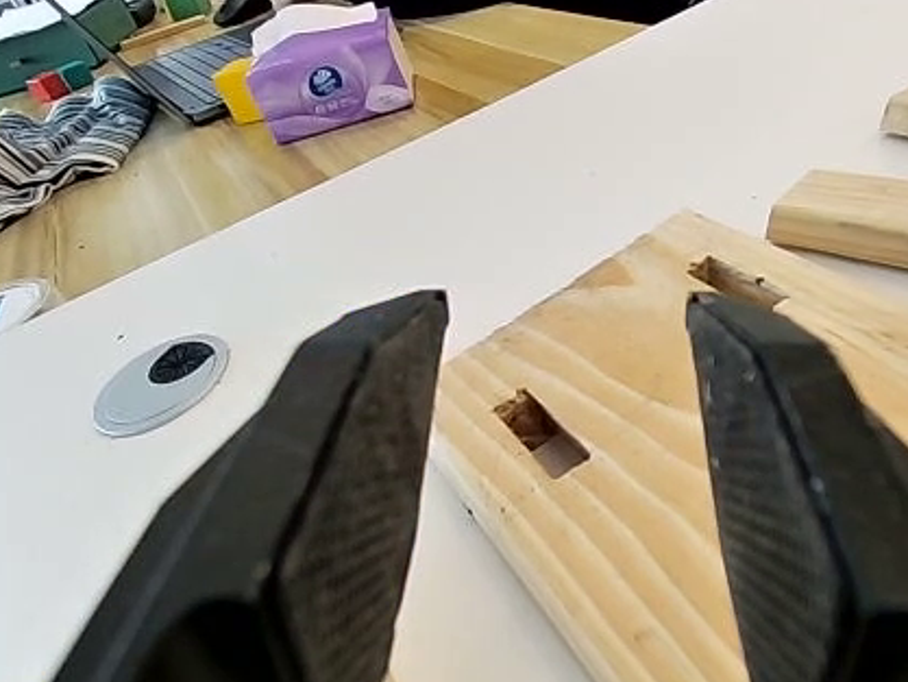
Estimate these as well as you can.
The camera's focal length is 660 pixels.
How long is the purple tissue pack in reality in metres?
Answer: About 0.124 metres
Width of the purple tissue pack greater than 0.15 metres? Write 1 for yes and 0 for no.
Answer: 0
